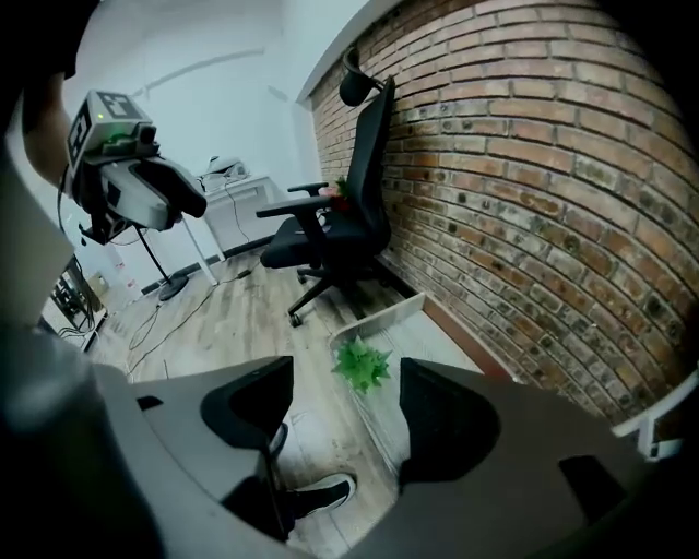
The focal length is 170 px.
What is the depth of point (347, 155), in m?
0.988
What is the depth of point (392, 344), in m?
0.391
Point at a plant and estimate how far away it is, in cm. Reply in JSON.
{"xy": [363, 366], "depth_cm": 27.8}
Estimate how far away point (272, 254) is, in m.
0.611
